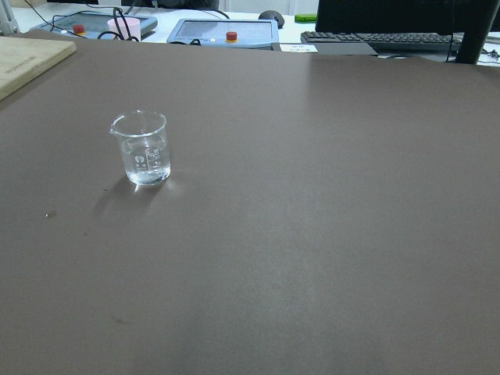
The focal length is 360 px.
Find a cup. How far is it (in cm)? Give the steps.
Pixel: (148, 141)
Endpoints: (136, 110), (143, 185)
Apparent size = √((143 − 136)² + (185 − 110)²) = 75 px
Actual size ≈ 7.5 cm
Distance = focal length × actual size ÷ apparent size = 360 × 7.5 ÷ 75 = 36.0 cm
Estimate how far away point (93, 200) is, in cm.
34.4
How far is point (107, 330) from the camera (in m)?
0.242
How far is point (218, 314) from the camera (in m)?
0.253
